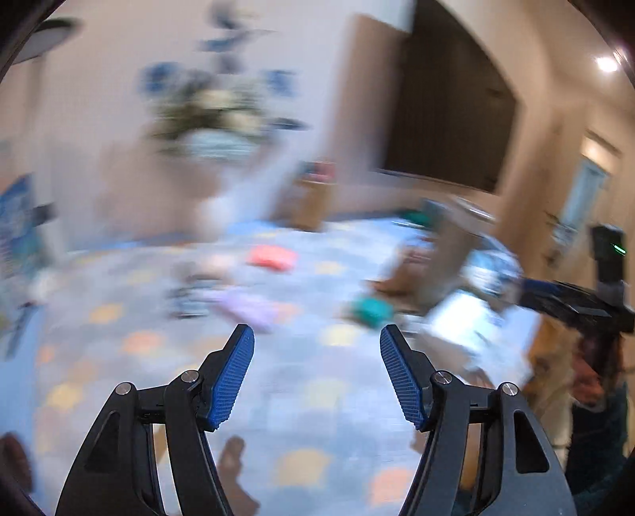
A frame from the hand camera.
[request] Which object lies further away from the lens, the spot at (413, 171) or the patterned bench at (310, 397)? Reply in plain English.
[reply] Depth comparison of the spot at (413, 171) and the patterned bench at (310, 397): the farther is the spot at (413, 171).
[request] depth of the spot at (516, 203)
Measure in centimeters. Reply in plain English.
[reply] In camera coordinates, the spot at (516, 203) has a depth of 156.8 centimeters.
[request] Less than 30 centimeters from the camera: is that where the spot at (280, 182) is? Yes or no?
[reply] no
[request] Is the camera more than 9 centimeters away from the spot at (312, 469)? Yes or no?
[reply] yes
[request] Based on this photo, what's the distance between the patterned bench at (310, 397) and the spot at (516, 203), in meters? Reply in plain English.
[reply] Measured in 3D, the distance from the patterned bench at (310, 397) to the spot at (516, 203) is 2.334 meters.
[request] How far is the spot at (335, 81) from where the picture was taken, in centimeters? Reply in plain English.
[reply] Measured from the camera, the spot at (335, 81) is 41.4 centimeters away.
